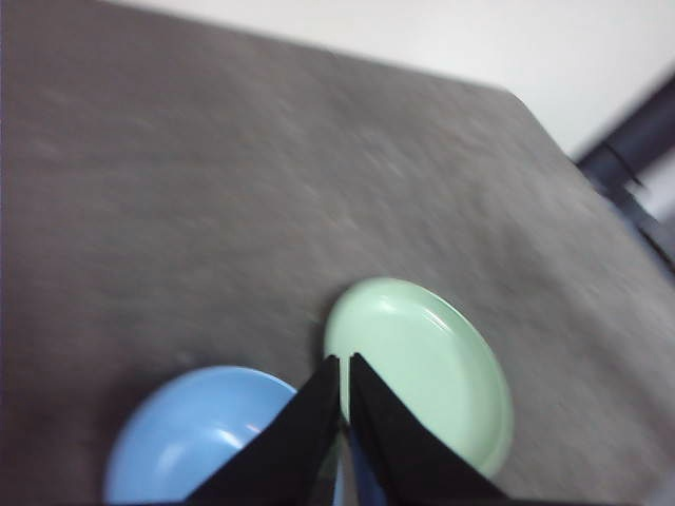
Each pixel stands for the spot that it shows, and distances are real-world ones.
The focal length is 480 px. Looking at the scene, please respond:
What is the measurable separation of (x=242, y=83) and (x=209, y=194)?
0.704 feet

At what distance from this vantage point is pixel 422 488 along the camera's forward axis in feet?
0.224

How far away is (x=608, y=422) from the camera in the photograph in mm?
570

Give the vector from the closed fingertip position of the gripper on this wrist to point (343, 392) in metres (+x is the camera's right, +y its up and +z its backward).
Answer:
(-0.003, -0.085, -0.272)

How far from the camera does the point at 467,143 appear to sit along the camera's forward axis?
84.9cm

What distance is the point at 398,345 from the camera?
471 mm

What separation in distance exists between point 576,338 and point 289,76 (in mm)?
538

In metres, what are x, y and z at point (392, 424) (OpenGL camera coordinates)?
(0.009, -0.031, -0.086)

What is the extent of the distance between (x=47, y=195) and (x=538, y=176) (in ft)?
2.655

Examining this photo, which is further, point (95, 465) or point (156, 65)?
point (156, 65)

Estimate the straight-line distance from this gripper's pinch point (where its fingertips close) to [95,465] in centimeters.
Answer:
25.5

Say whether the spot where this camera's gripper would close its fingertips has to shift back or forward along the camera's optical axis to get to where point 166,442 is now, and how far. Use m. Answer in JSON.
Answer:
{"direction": "forward", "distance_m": 0.188}

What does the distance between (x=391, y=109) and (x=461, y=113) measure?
0.663ft

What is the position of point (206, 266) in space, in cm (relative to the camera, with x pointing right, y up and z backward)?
(-12.3, -1.1, -42.3)

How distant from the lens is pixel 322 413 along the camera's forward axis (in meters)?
0.091

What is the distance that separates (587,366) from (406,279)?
277 mm

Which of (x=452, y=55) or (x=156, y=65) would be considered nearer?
(x=156, y=65)

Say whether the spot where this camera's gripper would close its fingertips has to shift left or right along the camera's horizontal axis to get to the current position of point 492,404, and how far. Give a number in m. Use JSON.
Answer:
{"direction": "right", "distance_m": 0.146}

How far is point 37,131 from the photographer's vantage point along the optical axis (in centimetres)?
42.3

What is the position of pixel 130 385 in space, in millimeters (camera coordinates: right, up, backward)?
(-150, -92, -336)

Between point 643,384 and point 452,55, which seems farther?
point 452,55

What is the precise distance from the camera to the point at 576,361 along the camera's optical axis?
0.613m

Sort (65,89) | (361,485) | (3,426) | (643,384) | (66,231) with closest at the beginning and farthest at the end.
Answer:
(361,485) → (3,426) → (66,231) → (65,89) → (643,384)

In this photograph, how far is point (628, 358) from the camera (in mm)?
678

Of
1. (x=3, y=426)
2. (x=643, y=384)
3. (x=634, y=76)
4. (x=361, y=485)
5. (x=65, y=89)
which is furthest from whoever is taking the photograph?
(x=634, y=76)

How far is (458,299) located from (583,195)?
558 mm

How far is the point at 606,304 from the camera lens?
745 millimetres
